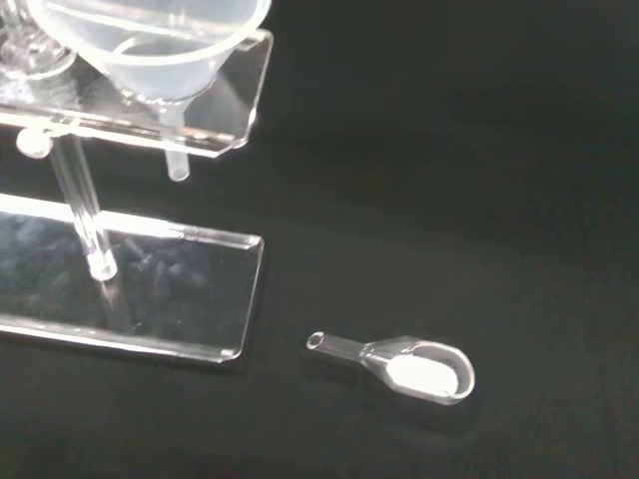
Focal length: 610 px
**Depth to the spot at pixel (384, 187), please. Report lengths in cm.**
49.2

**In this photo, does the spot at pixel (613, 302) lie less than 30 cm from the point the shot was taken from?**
nope

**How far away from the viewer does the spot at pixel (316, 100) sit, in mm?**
543

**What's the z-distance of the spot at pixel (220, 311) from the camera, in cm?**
40.6

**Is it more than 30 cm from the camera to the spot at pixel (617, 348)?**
yep

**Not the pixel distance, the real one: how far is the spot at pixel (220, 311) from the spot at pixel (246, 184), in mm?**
115

